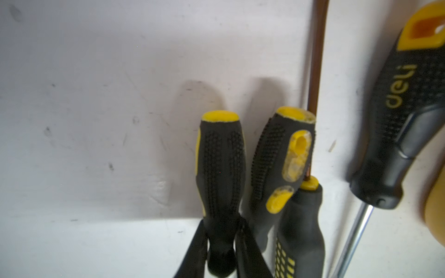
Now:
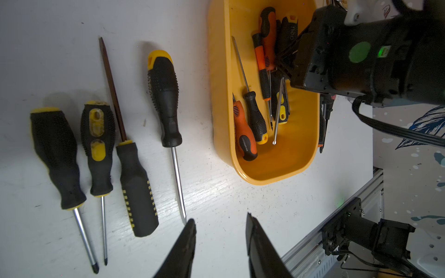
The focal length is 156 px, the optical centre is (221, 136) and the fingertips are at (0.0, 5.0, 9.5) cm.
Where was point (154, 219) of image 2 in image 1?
out of view
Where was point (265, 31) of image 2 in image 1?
out of view
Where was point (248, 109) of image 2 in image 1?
out of view
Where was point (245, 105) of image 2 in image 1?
out of view
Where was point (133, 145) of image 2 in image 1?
[319, 192]
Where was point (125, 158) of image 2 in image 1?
[305, 213]
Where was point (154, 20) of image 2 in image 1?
out of view
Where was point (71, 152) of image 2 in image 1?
[239, 194]
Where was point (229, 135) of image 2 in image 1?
out of view
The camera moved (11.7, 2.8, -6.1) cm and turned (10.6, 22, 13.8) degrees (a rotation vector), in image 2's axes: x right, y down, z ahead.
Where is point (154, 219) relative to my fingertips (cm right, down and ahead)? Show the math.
Match in image 1: out of view, so can't triangulate
Estimated depth ~ 16.2 cm
Right of the camera ~ -7.0 cm
Down from the camera ~ 8.2 cm
Offset = (right, down, depth) - fingertips = (-7.0, 8.2, 16.2) - (0.0, 5.0, 9.5) = (-7.0, 3.2, 6.7) cm
Between the fingers? no
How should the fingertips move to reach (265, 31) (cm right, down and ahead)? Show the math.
Match in image 1: out of view, so can't triangulate
Estimated depth ~ 23.3 cm
Right of the camera ~ 6.7 cm
Down from the camera ~ -14.7 cm
Offset = (right, down, depth) - fingertips = (6.7, -14.7, 23.3) - (0.0, 5.0, 9.5) = (6.7, -19.7, 13.8) cm
Between the fingers? no
